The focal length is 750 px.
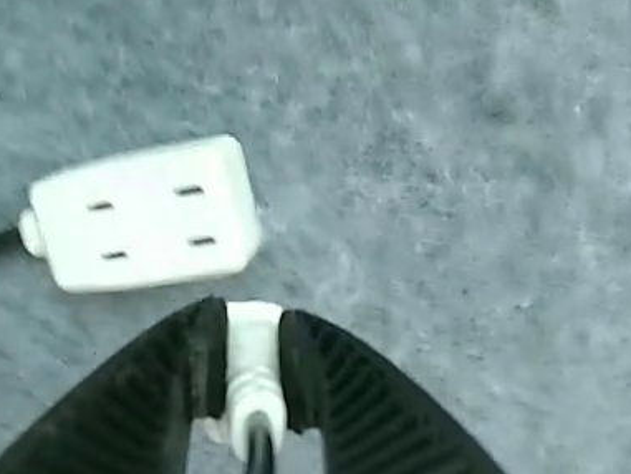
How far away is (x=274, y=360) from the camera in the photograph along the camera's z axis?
12.8 centimetres

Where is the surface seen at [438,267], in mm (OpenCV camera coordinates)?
(33, 8, 202)

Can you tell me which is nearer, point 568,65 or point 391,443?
point 391,443

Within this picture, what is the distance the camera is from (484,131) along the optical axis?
0.629ft

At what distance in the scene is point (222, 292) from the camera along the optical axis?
21.4 centimetres

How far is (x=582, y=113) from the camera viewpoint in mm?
187

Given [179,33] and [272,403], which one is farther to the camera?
[179,33]

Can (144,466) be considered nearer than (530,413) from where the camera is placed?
Yes

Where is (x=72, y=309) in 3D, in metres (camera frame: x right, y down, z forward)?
(-0.072, 0.021, 0.224)

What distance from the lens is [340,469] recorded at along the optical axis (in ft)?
0.316

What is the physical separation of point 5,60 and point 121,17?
0.037 m

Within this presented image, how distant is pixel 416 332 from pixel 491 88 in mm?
69

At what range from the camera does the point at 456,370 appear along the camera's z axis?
210 mm

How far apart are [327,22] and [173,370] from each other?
11.2 centimetres

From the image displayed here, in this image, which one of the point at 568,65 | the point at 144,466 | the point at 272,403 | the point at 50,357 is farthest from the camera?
the point at 50,357

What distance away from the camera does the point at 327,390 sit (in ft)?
0.369

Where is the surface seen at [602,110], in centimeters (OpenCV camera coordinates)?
(7.2, -3.2, 18.6)

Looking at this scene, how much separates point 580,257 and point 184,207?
0.102 metres

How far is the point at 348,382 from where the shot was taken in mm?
113

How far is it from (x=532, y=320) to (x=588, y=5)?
0.082 meters

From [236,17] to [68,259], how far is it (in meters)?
0.076

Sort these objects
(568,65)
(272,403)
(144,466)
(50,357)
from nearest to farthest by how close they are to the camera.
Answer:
(144,466) < (272,403) < (568,65) < (50,357)

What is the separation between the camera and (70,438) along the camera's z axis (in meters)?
0.094
